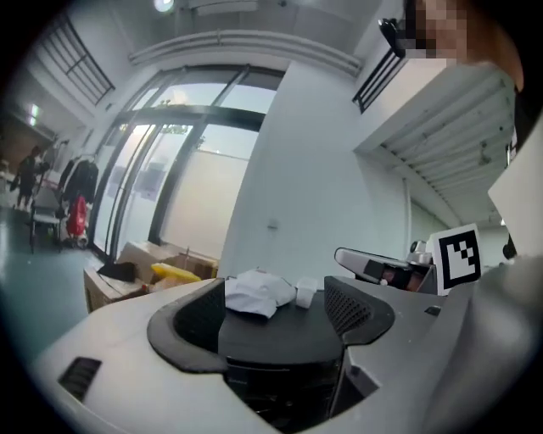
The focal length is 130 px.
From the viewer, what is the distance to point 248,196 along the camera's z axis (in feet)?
3.75

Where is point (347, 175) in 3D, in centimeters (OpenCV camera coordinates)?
(84.1, -44.1, 134.7)

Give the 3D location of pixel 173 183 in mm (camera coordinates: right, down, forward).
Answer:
(-1269, -380, 1345)

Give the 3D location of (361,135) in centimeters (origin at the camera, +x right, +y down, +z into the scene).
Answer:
(108.1, -99.1, 129.0)

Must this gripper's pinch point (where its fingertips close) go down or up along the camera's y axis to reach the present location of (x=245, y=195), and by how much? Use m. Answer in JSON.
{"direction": "up", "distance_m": 0.220}

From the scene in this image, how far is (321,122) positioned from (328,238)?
146.2 centimetres

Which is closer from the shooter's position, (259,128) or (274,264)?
(274,264)

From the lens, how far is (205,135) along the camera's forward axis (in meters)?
1.56

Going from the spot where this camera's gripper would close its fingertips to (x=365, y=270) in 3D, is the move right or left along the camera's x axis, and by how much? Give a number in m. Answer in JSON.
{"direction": "right", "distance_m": 0.111}

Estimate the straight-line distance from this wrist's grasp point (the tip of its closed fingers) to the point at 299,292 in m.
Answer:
0.45

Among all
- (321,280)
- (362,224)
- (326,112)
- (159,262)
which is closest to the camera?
(159,262)

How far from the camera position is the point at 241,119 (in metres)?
1.57

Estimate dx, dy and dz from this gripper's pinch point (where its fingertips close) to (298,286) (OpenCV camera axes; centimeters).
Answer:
(8.6, 24.2, 36.3)

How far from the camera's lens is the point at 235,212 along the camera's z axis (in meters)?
1.10

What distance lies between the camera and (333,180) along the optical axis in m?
1.30

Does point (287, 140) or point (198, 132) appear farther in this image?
point (198, 132)

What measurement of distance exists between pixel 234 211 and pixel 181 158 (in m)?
1.15

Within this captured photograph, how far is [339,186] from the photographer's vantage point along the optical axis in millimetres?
1309

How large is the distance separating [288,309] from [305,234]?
0.81 meters

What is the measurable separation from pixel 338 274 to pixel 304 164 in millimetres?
1201

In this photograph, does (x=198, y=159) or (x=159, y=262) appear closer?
(x=159, y=262)

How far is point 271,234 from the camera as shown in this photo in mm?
1134

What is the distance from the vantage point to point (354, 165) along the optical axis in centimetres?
138.9

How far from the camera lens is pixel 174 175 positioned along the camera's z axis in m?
1.35

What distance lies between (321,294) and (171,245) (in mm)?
1612

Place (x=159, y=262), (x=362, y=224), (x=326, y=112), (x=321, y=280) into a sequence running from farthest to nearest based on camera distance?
1. (x=326, y=112)
2. (x=362, y=224)
3. (x=321, y=280)
4. (x=159, y=262)

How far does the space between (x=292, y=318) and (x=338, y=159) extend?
157.1 centimetres
